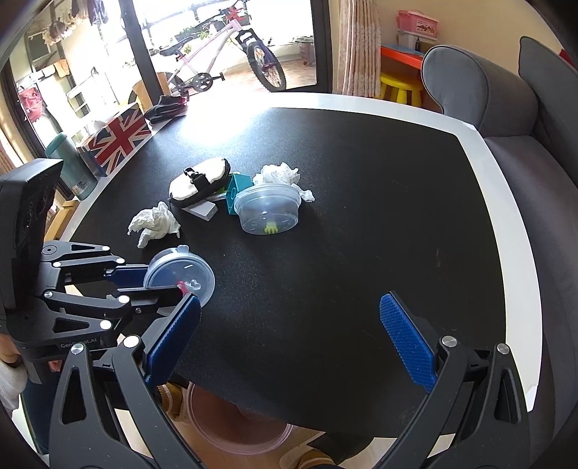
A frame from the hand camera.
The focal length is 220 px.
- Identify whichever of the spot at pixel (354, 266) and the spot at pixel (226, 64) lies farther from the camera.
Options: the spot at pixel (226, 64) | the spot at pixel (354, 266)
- the spot at pixel (226, 64)
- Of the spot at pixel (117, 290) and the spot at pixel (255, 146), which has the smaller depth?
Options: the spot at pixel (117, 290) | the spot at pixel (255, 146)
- the spot at pixel (117, 290)
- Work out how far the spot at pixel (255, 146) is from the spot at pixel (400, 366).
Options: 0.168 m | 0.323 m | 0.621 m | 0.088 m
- 0.323 m
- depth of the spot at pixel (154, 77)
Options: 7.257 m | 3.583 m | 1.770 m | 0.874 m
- 0.874 m
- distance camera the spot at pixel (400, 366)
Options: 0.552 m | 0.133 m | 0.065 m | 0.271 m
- 0.133 m
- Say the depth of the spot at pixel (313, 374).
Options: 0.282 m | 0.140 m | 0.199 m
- 0.140 m
